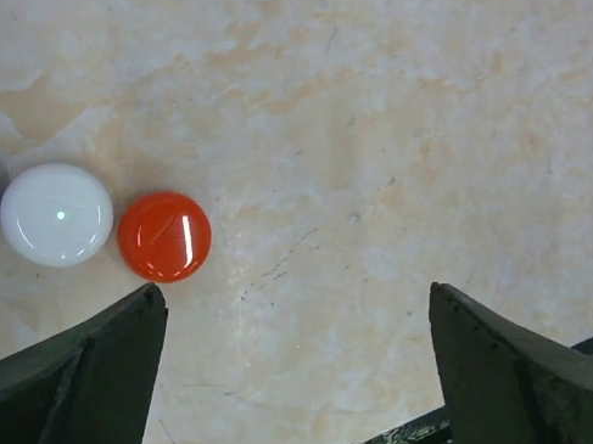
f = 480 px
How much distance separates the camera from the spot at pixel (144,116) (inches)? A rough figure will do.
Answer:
10 in.
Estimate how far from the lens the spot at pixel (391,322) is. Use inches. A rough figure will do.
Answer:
14 in, roughly.
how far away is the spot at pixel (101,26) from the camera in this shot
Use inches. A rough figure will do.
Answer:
Somewhere near 10 in.
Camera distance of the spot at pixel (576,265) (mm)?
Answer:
472 mm from the camera.
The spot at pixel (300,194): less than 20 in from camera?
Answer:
Yes.
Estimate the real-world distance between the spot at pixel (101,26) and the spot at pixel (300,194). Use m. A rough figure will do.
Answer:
Close to 0.15 m.
